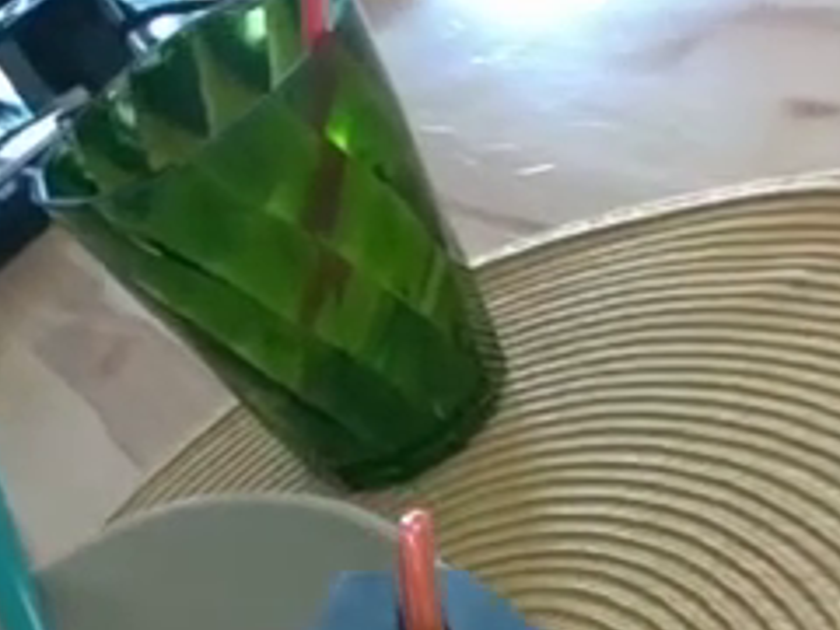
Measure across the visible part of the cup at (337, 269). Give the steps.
Real size ≈ 13.0 cm
Endpoints: (158, 46), (469, 434)
Size in the image = √((469 − 158)² + (434 − 46)²) = 497 px
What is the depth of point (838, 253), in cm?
28.1
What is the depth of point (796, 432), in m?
0.25
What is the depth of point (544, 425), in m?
0.29
